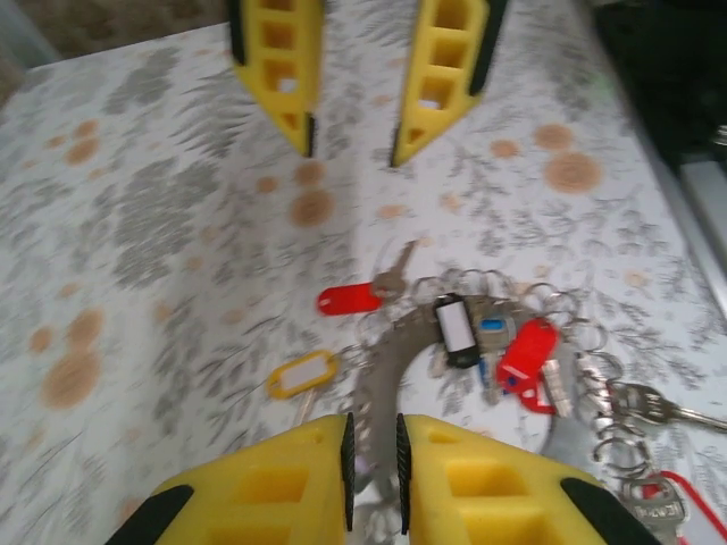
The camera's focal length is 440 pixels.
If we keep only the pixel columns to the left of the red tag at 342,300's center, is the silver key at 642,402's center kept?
No

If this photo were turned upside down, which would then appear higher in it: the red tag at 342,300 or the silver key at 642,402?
The silver key

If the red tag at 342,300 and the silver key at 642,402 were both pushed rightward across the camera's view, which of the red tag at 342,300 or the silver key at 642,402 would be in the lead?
The silver key

